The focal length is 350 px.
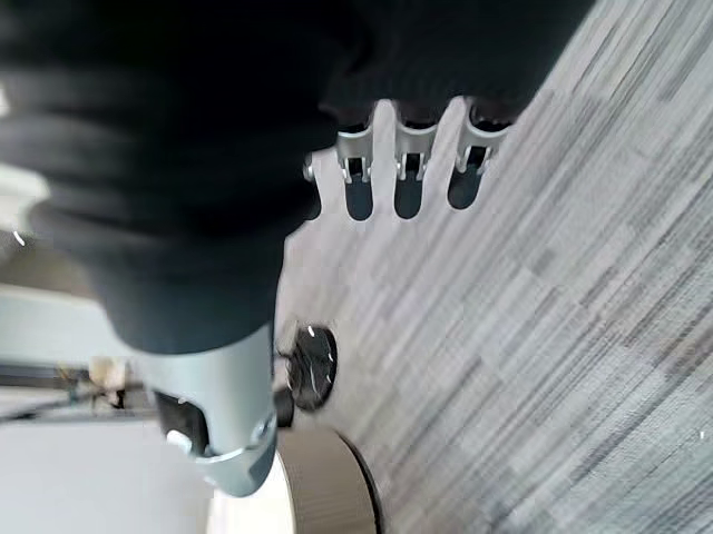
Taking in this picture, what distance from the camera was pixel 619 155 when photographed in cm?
63.1

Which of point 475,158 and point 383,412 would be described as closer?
point 475,158

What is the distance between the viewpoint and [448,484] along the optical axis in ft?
2.524

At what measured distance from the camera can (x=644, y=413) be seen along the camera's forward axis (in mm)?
530

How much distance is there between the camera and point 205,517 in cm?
124.2

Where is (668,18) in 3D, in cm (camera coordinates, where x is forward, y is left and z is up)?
(60.4, -58.1, 46.6)

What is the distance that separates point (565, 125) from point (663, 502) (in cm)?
67.7

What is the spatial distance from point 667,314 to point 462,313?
14.33 inches

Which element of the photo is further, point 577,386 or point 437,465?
point 437,465

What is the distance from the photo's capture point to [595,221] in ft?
2.101

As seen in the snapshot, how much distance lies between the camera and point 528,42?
6.4cm

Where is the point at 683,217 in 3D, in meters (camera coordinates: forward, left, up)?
(0.540, -0.529, 0.099)

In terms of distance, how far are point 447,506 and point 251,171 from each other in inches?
35.52

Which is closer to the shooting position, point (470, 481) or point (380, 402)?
point (470, 481)

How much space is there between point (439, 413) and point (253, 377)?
33.38 inches

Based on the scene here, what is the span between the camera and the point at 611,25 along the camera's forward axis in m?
0.688

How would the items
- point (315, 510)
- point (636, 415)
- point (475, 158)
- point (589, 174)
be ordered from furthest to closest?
point (315, 510) → point (589, 174) → point (636, 415) → point (475, 158)

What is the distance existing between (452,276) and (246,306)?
0.871m

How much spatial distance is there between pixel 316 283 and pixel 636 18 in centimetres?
113.7

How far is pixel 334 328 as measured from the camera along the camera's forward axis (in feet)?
4.130

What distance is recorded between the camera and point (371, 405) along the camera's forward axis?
1.013 m

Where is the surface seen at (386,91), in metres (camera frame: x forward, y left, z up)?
(0.069, -0.009, 0.037)

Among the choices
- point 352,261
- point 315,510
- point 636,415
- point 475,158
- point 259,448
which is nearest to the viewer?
point 259,448
